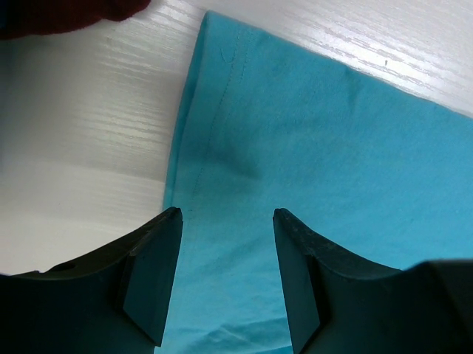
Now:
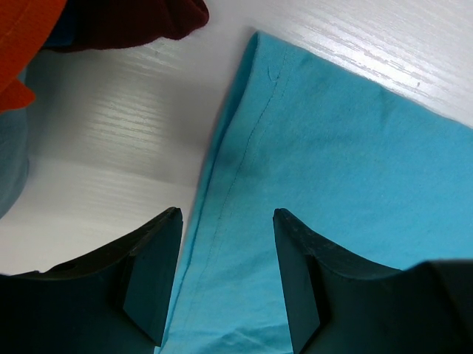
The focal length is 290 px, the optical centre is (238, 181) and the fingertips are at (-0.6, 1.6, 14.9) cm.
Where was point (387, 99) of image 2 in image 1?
[354, 79]
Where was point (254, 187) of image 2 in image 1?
[223, 178]
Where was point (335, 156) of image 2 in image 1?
[304, 142]
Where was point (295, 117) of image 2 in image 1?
[258, 102]
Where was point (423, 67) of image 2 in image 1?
[390, 44]
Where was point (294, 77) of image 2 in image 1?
[251, 58]
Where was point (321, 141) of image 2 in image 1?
[288, 127]
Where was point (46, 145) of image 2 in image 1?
[12, 142]
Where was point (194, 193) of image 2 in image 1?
[162, 186]
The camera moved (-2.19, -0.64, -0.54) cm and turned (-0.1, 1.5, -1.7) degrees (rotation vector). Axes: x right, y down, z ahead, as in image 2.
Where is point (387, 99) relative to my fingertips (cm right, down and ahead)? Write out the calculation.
In image 1: (354, 79)
Lens distortion: small
Without the rotation = (354, 79) rotated by (0.1, -1.5, 1.7) degrees = (348, 83)
Shift in x = 348 - 387 = -39 px
Pixels from centre = 348 - 238 = 110 px
Depth = (focal length * move right - pixels from centre * move ahead) / shift = (290 * (-2.19) - 110 * (-0.54)) / (-39) = (-635.1 - (-59.4)) / (-39) = -575.7 / (-39) = 14.8 cm
Right of the camera = (x - centre x) * depth / focal length = (387 - 238) * 14.8 / 290 = 7.6 cm
Down from the camera = (y - centre y) * depth / focal length = (99 - 181) * 14.8 / 290 = -4.2 cm
From the fingertips = (right, down, depth) - fingertips = (7.6, -4.2, 14.8) - (-0.6, 1.6, 14.9) = (8.2, -5.8, -0.1) cm
Between the fingers? no
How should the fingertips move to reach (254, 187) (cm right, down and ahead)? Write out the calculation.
In image 1: (223, 178)
Lens distortion: small
Without the rotation = (223, 178) rotated by (0.1, -1.5, 1.7) degrees = (215, 177)
Shift in x = 215 - 254 = -39 px
Pixels from centre = 215 - 238 = -23 px
Depth = (focal length * move right - pixels from centre * move ahead) / shift = (290 * (-2.19) - (-23) * (-0.54)) / (-39) = (-635.1 - 12.42) / (-39) = -647.52 / (-39) = 16.6 cm
Right of the camera = (x - centre x) * depth / focal length = (254 - 238) * 16.6 / 290 = 0.9 cm
Down from the camera = (y - centre y) * depth / focal length = (187 - 181) * 16.6 / 290 = 0.3 cm
From the fingertips = (right, down, depth) - fingertips = (0.9, 0.3, 16.6) - (-0.6, 1.6, 14.9) = (1.5, -1.3, 1.7) cm
Between the fingers? no
